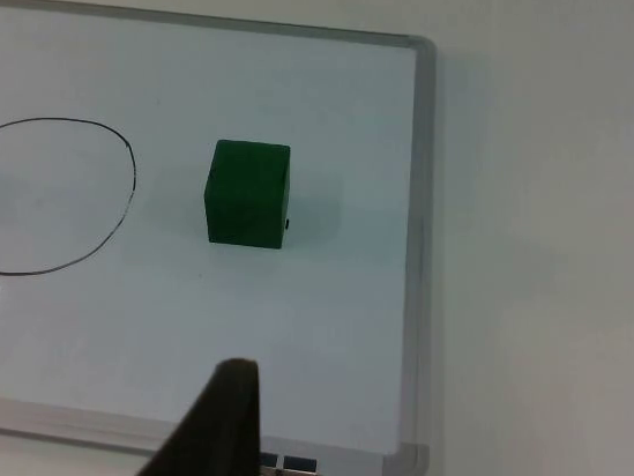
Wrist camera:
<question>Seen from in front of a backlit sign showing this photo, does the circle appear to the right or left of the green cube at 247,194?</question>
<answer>left</answer>
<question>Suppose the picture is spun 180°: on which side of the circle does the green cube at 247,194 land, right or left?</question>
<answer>left</answer>
